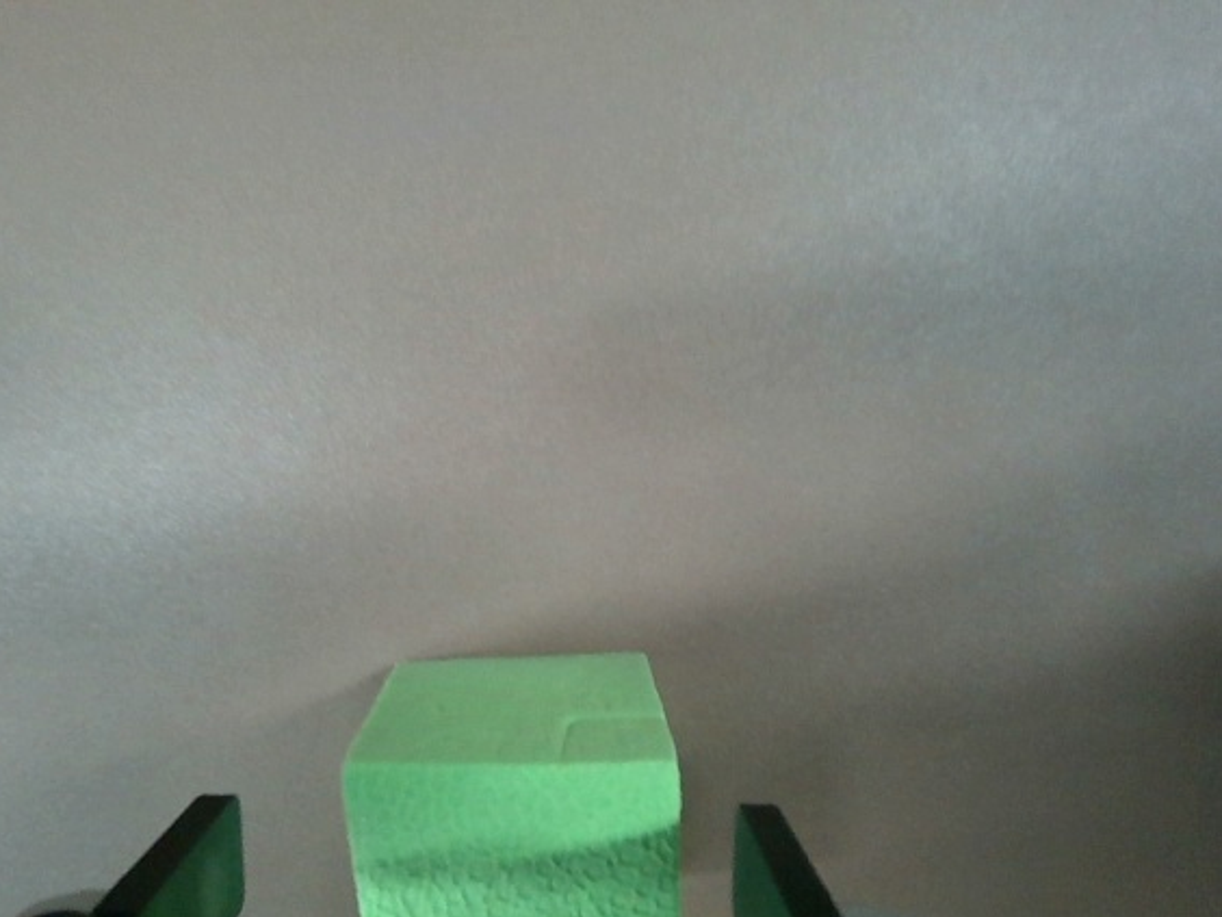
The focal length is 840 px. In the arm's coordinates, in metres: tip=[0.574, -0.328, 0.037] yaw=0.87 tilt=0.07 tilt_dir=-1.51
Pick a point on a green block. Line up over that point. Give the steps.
Green block: pixel (516, 833)
Spot straight below the gripper: (489, 847)
Gap right in the picture ~ 0.007 m
Gap up in the picture ~ 0.011 m
Picture right, in the arm's axes = (cos(yaw), sin(yaw)) = (cos(0.87), sin(0.87)) = (0.645, 0.764)
Picture up, in the arm's axes = (-sin(yaw), cos(yaw)) = (-0.764, 0.645)
Move = gap right * picture right + gap up * picture up = 0.007 * (0.645, 0.764) + 0.011 * (-0.764, 0.645) = (-0.004, 0.012) m
Goal = tip + move = (0.574, -0.328) + (-0.004, 0.012) = (0.570, -0.316) m
Length of the move = sqrt((-0.004)**2 + 0.012**2) = 0.013 m
Lined up before moving (within 0.02 m)? 0.013 < 0.02, so yes
